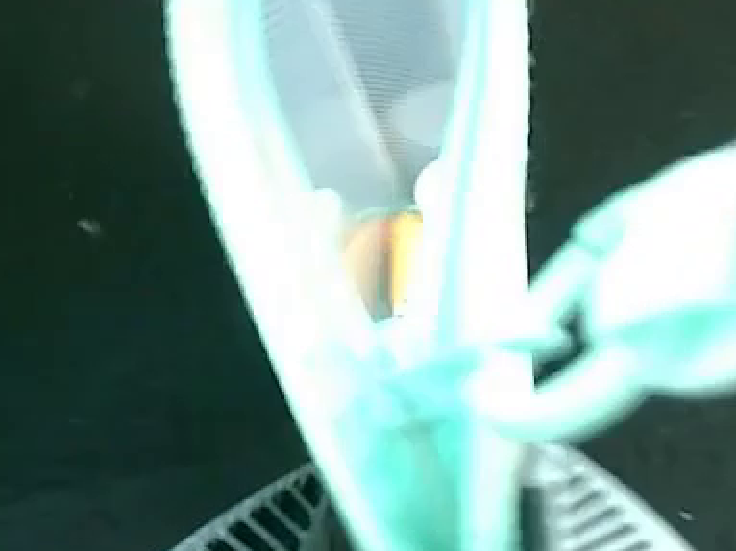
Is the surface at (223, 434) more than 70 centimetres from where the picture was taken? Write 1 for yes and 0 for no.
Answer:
0
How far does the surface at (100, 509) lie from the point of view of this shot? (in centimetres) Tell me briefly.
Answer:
The depth of the surface at (100, 509) is 28.2 centimetres.
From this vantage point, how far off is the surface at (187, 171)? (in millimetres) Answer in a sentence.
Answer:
The range from the camera to the surface at (187, 171) is 333 millimetres.
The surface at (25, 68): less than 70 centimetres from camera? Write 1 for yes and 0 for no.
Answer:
1
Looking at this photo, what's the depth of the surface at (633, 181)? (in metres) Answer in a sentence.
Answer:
The surface at (633, 181) lies at roughly 0.340 metres from the camera.
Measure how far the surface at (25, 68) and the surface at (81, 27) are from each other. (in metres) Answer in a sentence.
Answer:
Between the surface at (25, 68) and the surface at (81, 27), the distance is 0.027 metres.
